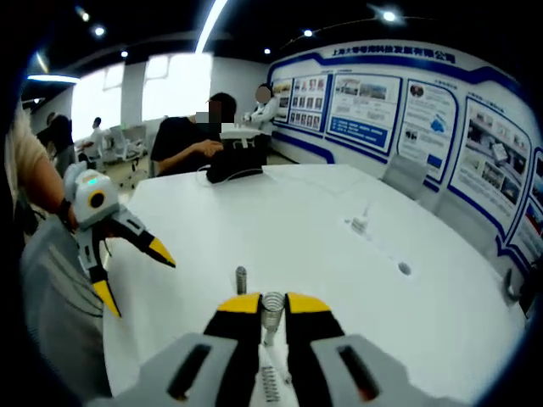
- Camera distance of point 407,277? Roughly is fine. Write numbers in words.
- two hundred ninety-eight millimetres
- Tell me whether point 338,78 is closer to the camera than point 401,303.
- no
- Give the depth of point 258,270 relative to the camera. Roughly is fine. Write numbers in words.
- three hundred one millimetres
